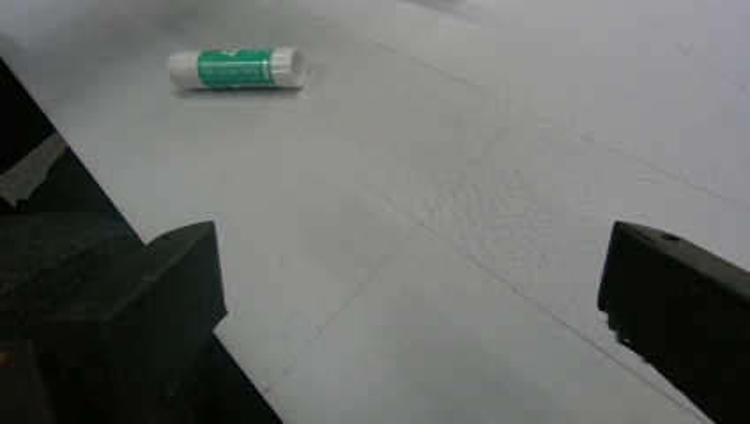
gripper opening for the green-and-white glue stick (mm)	25
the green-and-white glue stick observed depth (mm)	255
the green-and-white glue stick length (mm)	98
